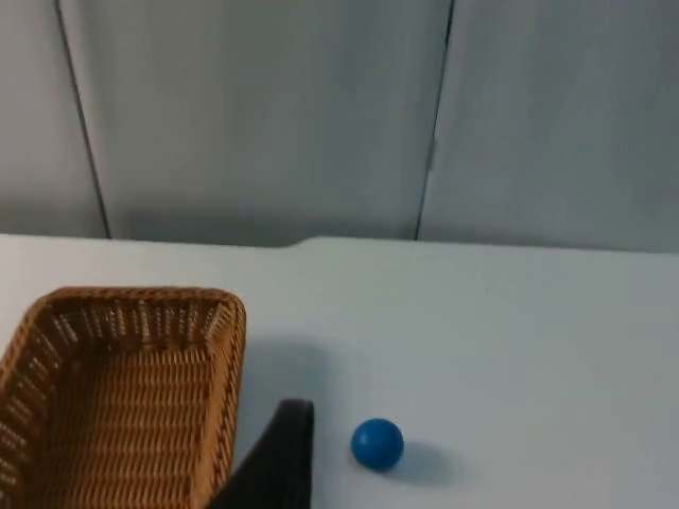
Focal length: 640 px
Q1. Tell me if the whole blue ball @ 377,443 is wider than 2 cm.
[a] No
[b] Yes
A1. [b] Yes

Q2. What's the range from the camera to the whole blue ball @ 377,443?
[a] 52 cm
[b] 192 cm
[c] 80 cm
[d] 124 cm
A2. [a] 52 cm

